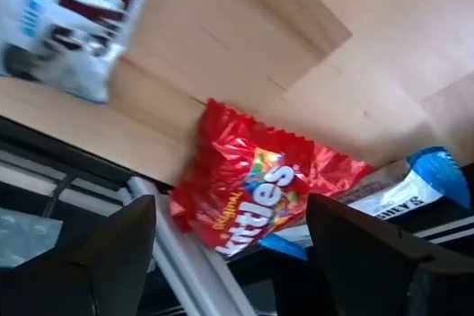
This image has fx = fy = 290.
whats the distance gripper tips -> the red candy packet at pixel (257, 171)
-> 15 millimetres
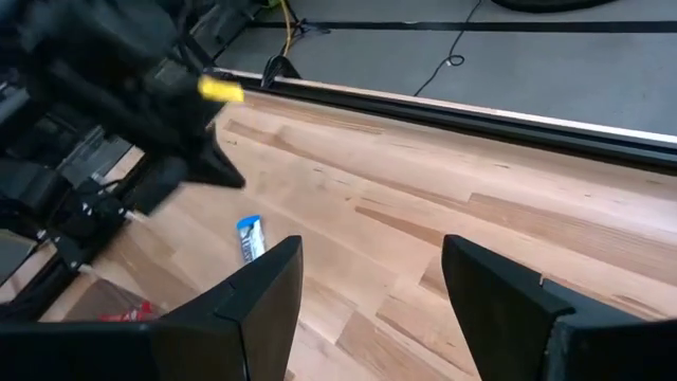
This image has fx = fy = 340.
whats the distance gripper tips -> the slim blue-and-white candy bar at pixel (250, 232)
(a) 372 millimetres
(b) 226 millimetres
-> a
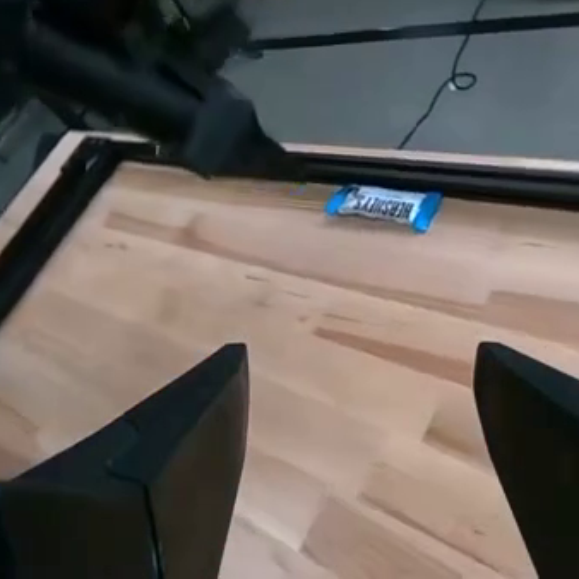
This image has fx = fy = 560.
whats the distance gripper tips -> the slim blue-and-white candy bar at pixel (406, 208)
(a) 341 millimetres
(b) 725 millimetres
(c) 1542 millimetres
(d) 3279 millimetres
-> a
